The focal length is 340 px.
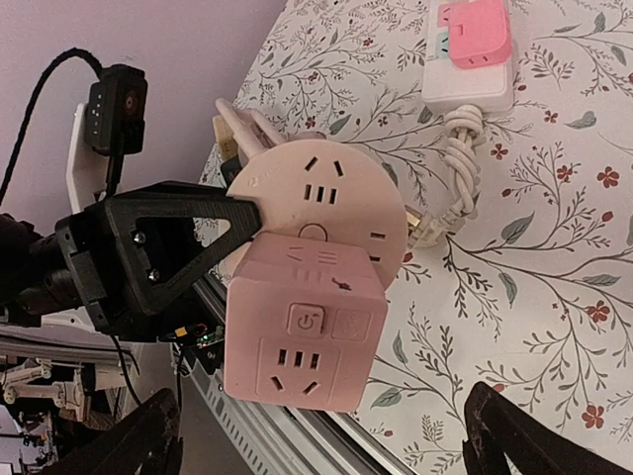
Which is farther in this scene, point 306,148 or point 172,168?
point 172,168

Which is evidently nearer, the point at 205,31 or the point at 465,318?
the point at 465,318

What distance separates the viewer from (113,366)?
2.102ft

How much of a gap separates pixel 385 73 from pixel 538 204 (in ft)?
0.72

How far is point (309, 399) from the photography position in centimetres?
13.0

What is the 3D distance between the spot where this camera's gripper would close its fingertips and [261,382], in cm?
4.2

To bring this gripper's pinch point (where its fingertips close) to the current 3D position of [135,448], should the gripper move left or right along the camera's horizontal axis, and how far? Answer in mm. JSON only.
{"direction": "left", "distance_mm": 48}

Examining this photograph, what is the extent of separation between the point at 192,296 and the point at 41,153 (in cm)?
36.4

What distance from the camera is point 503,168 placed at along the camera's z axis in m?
0.24

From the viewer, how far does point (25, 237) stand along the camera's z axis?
0.527 feet

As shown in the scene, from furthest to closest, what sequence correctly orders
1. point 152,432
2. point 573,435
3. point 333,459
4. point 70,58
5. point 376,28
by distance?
point 70,58 > point 376,28 > point 333,459 > point 573,435 > point 152,432

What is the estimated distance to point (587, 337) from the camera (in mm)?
172

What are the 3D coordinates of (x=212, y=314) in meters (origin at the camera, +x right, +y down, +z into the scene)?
(-0.150, 0.111, 0.455)

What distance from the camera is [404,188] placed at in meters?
0.30

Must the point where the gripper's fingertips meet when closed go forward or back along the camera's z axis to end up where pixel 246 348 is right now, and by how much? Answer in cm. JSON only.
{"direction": "forward", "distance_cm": 3.0}

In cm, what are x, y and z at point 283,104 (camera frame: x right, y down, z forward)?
(-4.9, -18.7, 45.4)

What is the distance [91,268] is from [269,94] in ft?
1.36

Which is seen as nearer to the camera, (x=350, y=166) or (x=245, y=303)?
(x=245, y=303)

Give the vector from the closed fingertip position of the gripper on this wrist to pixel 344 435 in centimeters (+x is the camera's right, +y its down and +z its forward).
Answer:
(2.4, 13.8, 19.0)

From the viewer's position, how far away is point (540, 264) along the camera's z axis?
207 mm

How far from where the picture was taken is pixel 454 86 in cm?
24.6

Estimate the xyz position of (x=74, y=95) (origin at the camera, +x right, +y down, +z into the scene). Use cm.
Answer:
(-40.1, -23.2, 42.3)

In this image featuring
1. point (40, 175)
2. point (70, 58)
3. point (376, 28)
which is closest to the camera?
point (376, 28)

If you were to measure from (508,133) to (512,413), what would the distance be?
0.24 meters

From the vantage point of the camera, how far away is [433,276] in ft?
0.86

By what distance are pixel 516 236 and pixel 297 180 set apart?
17.1cm

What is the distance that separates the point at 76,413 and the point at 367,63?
1.40 m
